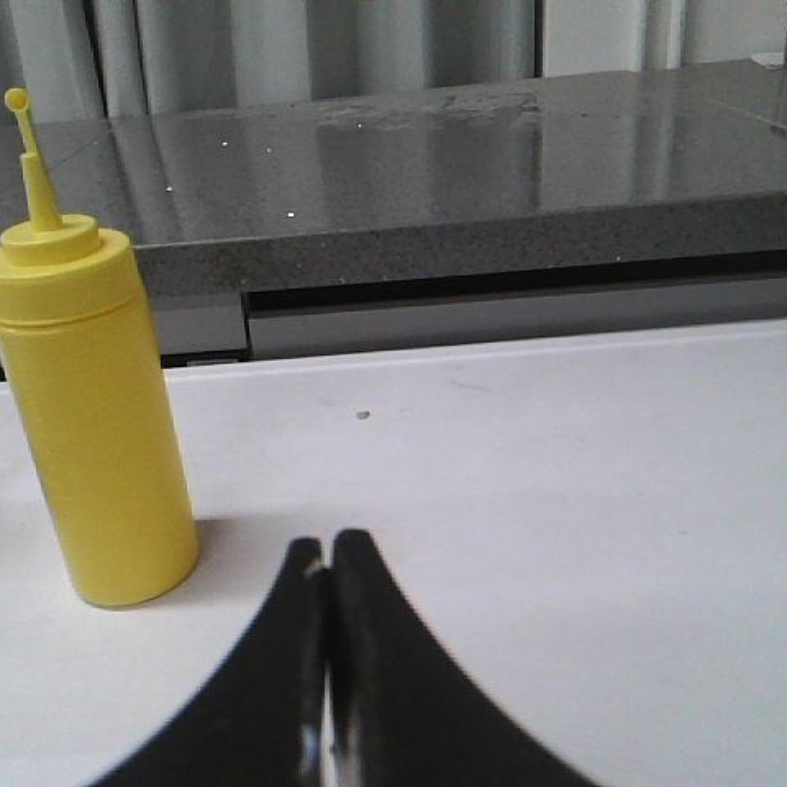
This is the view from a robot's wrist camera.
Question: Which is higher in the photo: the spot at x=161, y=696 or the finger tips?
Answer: the finger tips

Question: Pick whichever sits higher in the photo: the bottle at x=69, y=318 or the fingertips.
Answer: the bottle at x=69, y=318

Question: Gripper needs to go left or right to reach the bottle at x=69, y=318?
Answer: left

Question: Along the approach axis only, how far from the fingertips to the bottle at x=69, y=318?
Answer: around 19.7 centimetres

